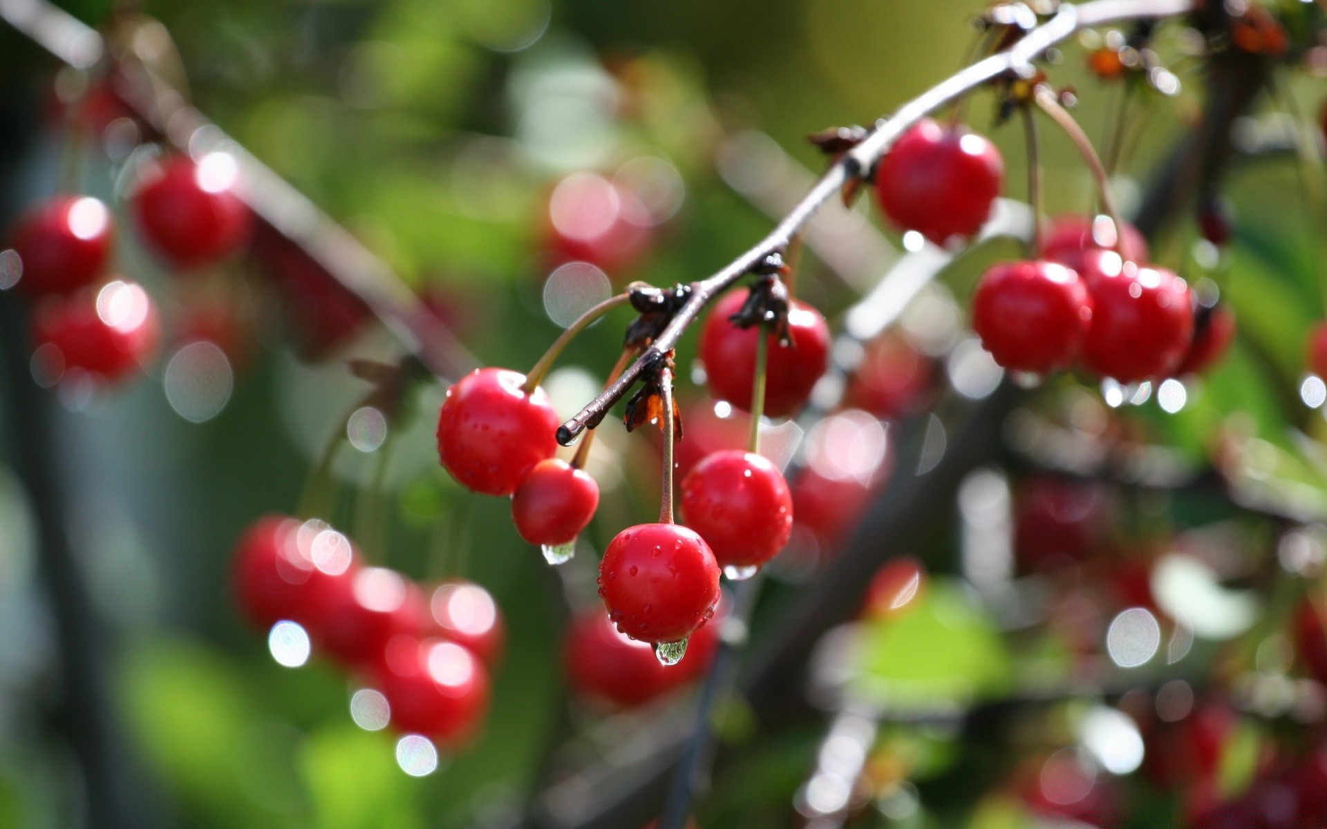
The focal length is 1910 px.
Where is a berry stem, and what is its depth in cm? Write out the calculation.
Location: (1091, 164)
Endpoints: (1045, 86), (1132, 260)
Apparent span = sqrt((1132 - 1045)**2 + (260 - 86)**2) = 195 px
Physical span ~ 2.2 cm
Depth = focal length * physical span / apparent span = 1910 * 2.2 / 195 = 21.5 cm
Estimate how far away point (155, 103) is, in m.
0.295
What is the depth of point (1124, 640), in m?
0.313
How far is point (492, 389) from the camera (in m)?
0.194
